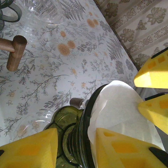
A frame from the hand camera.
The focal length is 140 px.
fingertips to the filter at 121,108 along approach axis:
5.1cm
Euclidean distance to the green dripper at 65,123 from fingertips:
7.9cm
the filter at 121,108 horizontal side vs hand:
Right
